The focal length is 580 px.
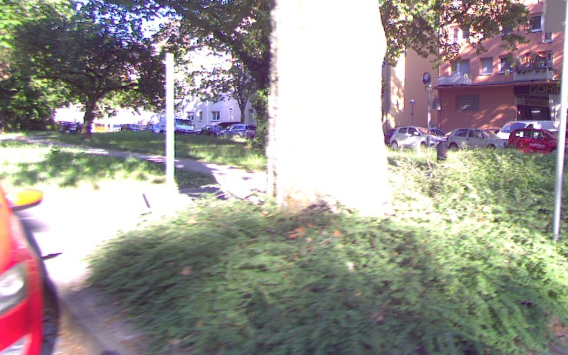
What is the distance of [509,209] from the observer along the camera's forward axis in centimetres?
550

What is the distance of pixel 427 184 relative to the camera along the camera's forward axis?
7408 millimetres

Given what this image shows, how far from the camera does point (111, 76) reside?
3621 cm

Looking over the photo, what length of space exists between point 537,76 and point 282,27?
38522 mm

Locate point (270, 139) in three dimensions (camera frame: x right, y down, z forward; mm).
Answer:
(-112, -336, 5407)

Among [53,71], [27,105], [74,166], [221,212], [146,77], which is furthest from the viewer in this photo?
[27,105]

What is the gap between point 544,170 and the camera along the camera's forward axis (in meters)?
6.87

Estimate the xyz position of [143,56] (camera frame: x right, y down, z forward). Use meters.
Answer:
(-8.62, -7.34, 37.57)

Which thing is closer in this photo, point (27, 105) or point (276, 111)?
point (276, 111)

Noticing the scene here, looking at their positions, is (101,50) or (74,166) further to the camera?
(101,50)

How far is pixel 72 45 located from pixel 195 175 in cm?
2439

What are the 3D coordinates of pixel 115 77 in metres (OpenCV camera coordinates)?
(-9.91, -5.85, 36.28)

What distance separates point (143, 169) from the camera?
14408mm

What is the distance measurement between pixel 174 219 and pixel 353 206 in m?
1.65

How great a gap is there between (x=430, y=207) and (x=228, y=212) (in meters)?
1.83

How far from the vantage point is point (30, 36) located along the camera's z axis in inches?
1382

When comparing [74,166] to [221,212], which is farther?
[74,166]

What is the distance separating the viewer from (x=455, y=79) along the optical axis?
4489 cm

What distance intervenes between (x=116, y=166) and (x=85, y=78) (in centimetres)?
3081

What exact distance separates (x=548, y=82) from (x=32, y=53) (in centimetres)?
3497

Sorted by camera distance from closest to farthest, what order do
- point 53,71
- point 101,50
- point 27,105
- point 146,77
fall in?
1. point 53,71
2. point 101,50
3. point 146,77
4. point 27,105

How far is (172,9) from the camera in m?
38.5

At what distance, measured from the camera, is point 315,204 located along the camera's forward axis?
4.89 meters
